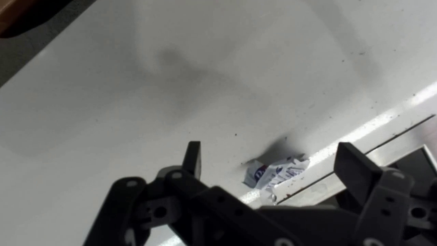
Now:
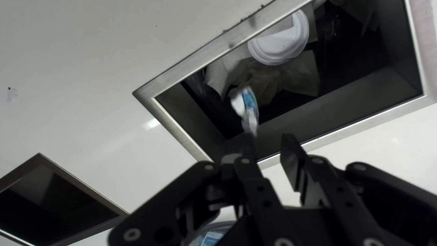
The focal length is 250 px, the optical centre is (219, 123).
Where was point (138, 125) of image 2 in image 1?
out of view
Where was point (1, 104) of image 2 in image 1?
out of view
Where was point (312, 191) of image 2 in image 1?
on the gripper
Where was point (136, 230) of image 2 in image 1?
on the gripper
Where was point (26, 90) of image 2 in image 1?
out of view
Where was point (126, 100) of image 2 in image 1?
out of view
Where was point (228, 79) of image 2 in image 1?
hidden
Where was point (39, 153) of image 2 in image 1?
out of view
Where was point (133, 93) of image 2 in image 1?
out of view
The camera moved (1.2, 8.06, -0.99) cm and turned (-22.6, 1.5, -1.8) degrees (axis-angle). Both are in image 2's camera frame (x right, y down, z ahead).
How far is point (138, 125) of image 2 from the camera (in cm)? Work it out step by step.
Same point in image 1: out of view, so can't triangulate
Estimated depth ≈ 32.0 cm
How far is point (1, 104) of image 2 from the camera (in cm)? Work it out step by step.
Same point in image 1: out of view, so can't triangulate
Estimated depth ≈ 31.1 cm
